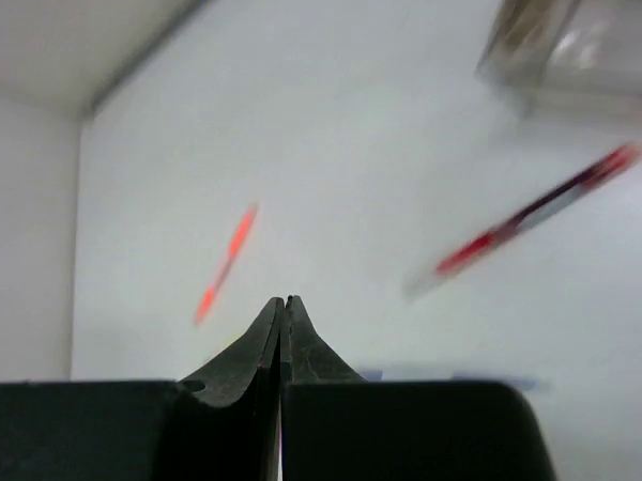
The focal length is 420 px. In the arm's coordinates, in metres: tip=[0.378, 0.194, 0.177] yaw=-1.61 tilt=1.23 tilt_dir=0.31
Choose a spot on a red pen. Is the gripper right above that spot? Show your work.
Red pen: at (624, 156)
Going straight down, the gripper lands at: (468, 318)
Error right in the image ~ 0.088 m
Error up in the image ~ 0.076 m
Image right, in the arm's axes = (cos(yaw), sin(yaw)) = (cos(-1.61), sin(-1.61)) = (-0.039, -0.999)
Image up, in the arm's axes = (-sin(yaw), cos(yaw)) = (0.999, -0.039)
Move = error right * image right + error up * image up = 0.088 * (-0.039, -0.999) + 0.076 * (0.999, -0.039) = (0.072, -0.091) m
Goal = tip + move = (0.378, 0.194) + (0.072, -0.091) = (0.450, 0.103) m
Distance to move = sqrt(0.072**2 + (-0.091)**2) = 0.116 m
Lined up (within 0.02 m)? 0.116 >= 0.02, so no
